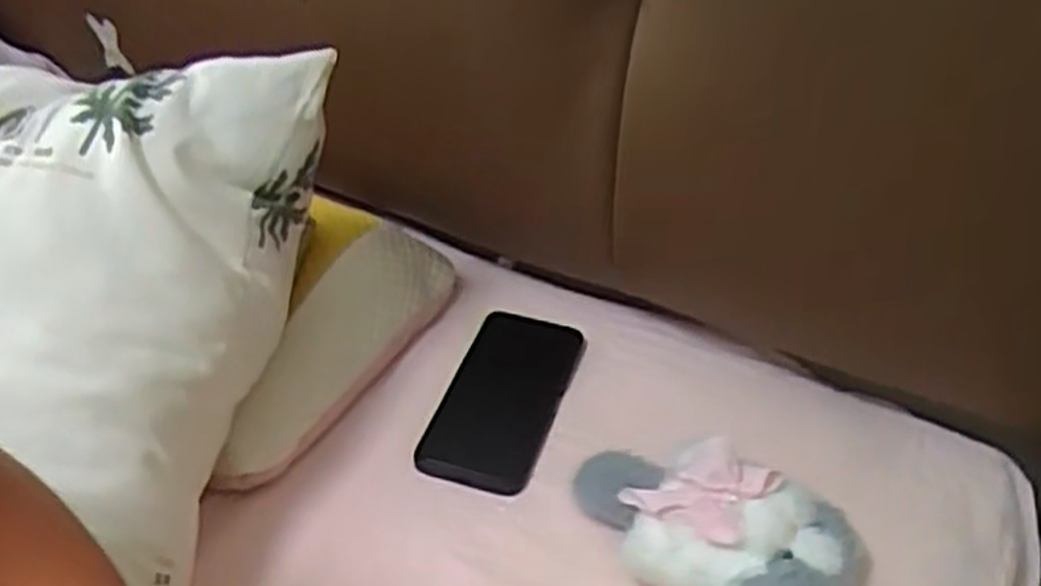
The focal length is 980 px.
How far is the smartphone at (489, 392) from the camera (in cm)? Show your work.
Opposite edges: (534, 318), (463, 486)
Physical size across the line of sight ≈ 13.4 cm
Apparent size = √((534 - 463)² + (486 - 318)²) = 182 px
Distance from the camera = focal length · physical size / apparent size = 980 · 13.4 / 182 = 72.2 cm
